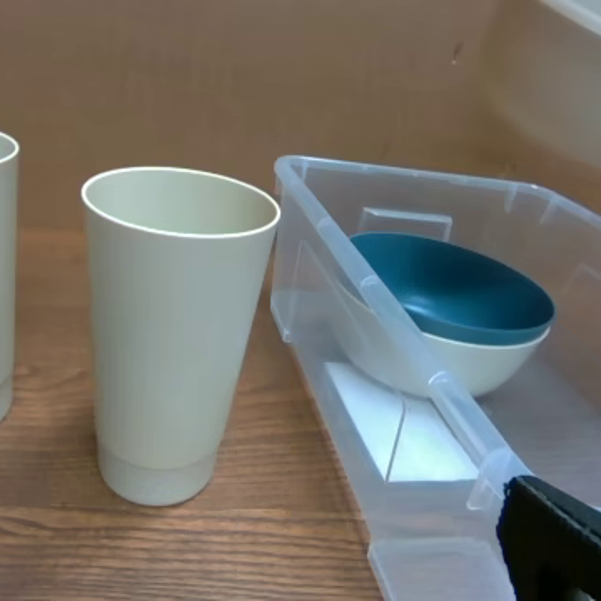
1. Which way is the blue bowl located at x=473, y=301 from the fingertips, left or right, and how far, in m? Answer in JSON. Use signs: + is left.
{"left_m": -0.205}
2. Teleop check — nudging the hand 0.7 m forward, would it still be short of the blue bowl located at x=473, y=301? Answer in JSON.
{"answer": false}
